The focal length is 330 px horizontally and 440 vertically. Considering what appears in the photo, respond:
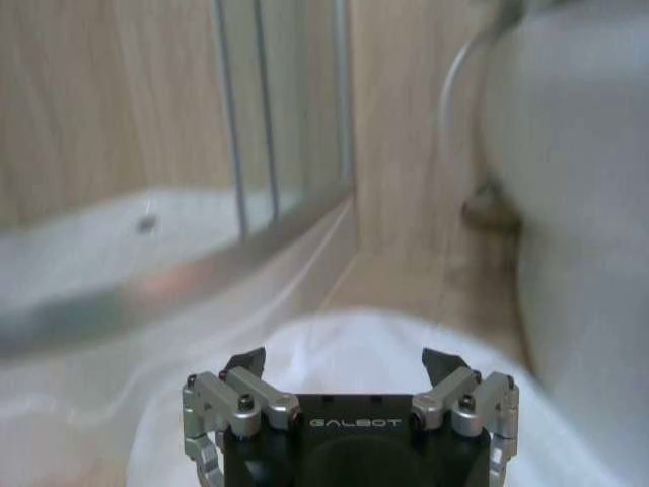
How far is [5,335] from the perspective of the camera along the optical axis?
1.395 feet

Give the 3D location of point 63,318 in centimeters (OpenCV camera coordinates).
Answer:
(-35.8, 7.1, 44.1)

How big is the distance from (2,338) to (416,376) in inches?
21.95

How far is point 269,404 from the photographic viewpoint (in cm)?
13.1

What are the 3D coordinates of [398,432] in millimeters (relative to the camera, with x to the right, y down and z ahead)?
(27, 53, 126)

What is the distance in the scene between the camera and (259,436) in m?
0.128

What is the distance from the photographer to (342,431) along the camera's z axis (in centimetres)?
12.5

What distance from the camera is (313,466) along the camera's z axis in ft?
0.387

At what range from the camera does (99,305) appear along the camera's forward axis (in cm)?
45.4

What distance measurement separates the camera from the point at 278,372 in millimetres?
484

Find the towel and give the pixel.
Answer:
(335, 339)

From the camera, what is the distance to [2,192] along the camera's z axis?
0.913m

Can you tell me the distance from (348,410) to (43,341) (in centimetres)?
49.2

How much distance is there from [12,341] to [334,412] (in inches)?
20.01

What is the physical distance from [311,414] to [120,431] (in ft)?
1.587
